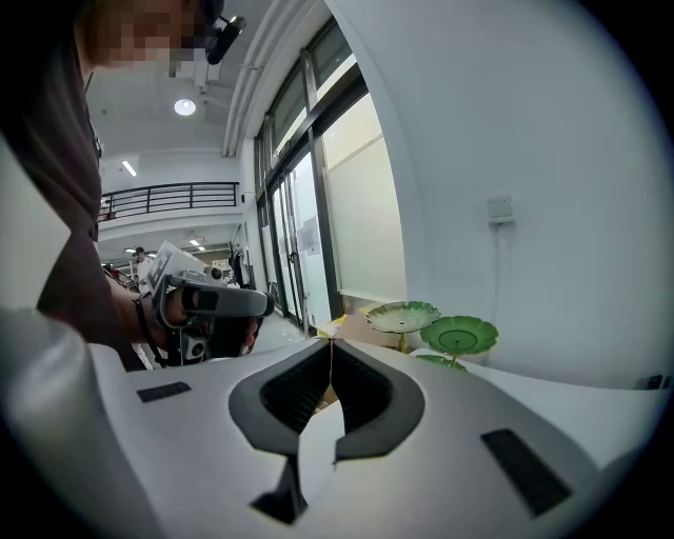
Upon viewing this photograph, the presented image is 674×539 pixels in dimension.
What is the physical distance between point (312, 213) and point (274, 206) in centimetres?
138.8

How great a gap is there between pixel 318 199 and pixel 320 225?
0.272m

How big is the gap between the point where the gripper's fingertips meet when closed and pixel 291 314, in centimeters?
292.5

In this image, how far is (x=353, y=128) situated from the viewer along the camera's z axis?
3.774 feet

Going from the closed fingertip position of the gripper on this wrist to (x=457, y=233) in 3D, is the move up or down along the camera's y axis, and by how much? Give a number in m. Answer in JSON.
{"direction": "up", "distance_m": 0.168}

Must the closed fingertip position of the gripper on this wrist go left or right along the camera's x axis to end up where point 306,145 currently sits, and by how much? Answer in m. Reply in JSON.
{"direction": "left", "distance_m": 0.305}

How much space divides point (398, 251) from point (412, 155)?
2.055 feet

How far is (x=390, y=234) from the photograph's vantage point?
1.074 meters

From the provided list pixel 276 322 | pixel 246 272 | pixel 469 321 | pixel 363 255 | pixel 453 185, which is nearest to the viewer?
pixel 469 321

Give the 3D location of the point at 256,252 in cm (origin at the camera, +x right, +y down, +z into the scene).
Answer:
(-180.8, -30.1, 354.2)

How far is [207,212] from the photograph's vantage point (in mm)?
3597

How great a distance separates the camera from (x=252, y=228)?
351.8cm

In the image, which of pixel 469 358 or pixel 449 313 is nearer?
pixel 469 358

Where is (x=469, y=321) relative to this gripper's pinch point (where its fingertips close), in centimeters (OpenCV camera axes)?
(37.2, 9.9, 22.9)

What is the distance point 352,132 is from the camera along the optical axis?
1170 mm

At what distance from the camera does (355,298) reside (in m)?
1.482

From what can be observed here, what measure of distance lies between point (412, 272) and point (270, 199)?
292.0cm

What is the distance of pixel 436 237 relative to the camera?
1.798ft

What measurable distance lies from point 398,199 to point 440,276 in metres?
0.370

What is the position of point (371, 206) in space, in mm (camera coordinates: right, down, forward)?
(294, -445, 1158)

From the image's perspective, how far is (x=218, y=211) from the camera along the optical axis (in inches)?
148.15

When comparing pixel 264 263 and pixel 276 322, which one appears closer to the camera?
pixel 276 322

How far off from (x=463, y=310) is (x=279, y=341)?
7.239 ft

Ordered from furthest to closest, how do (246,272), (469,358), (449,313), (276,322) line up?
(246,272), (276,322), (449,313), (469,358)

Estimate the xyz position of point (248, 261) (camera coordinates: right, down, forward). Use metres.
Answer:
(-1.937, -0.073, 3.376)

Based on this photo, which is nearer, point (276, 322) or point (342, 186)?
point (342, 186)

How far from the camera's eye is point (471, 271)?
0.462m
